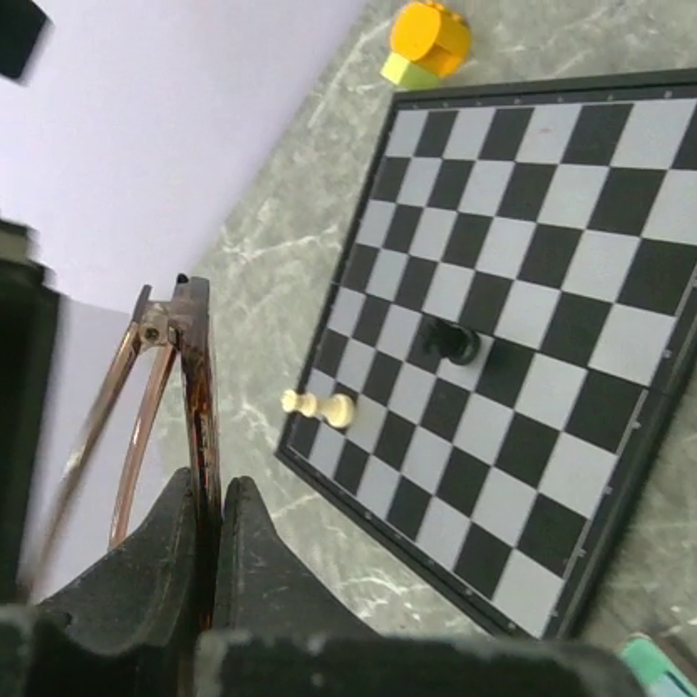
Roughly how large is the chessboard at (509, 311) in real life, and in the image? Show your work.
Actual span ≈ 31.3 cm
Endpoints: (403, 558), (612, 77)
Apparent span = sqrt((612 - 403)^2 + (558 - 77)^2) = 524 px
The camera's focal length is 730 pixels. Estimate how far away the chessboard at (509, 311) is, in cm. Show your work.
Distance from the camera = focal length * actual span / apparent span = 730 * 31.3 / 524 = 43.6 cm
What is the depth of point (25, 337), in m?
0.14
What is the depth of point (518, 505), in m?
0.41
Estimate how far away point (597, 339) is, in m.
0.38
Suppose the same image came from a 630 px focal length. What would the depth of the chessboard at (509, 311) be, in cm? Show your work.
Distance from the camera = focal length * actual span / apparent span = 630 * 31.3 / 524 = 37.6 cm
